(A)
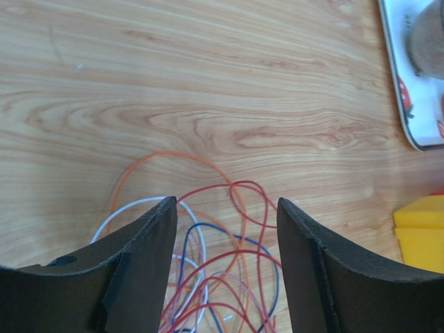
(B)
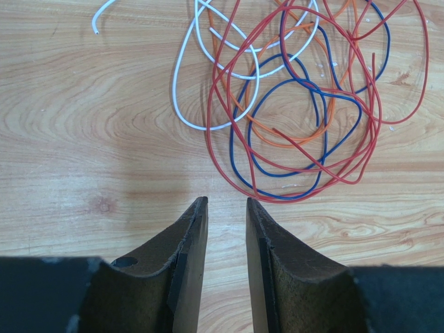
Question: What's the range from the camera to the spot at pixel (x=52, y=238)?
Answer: 0.176 meters.

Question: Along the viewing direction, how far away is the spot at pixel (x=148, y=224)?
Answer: 0.193 meters.

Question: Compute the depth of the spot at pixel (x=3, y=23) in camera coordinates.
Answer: 0.167 meters.

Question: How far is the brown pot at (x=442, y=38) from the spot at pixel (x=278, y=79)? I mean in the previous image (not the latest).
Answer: 0.280 meters.

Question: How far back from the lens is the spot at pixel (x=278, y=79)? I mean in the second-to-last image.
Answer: 0.312 meters.

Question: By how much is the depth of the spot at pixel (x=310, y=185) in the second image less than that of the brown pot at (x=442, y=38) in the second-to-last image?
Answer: 0.178 meters.

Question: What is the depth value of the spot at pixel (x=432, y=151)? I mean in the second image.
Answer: 0.273 meters.

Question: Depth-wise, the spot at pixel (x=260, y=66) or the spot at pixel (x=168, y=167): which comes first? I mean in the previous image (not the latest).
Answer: The spot at pixel (x=168, y=167).

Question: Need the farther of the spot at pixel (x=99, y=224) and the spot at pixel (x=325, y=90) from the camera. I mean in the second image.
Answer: The spot at pixel (x=325, y=90).

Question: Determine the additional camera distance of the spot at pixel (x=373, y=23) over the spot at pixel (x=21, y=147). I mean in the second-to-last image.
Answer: 0.255 meters.

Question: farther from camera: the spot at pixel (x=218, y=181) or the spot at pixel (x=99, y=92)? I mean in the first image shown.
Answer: The spot at pixel (x=218, y=181).

